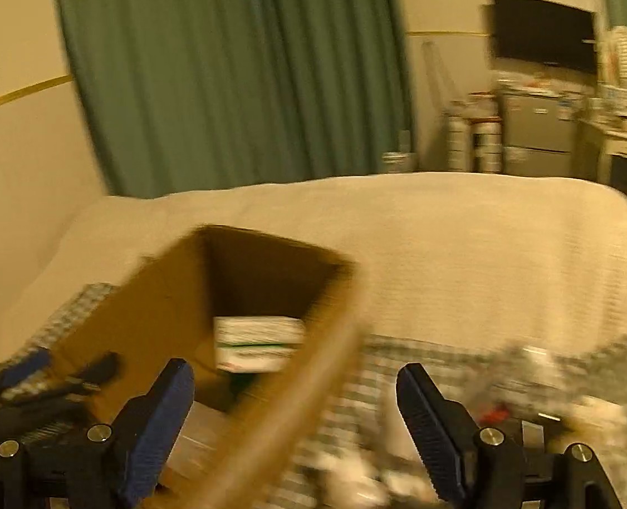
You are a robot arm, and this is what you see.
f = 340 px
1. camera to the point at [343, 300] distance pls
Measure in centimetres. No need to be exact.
29 centimetres
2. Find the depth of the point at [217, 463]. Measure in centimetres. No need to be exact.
18 centimetres
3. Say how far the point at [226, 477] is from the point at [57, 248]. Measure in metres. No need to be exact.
0.85 metres
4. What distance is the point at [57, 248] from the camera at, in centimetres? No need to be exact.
73 centimetres
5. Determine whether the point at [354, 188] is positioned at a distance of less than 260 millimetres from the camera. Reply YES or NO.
NO
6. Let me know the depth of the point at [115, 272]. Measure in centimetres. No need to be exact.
57 centimetres
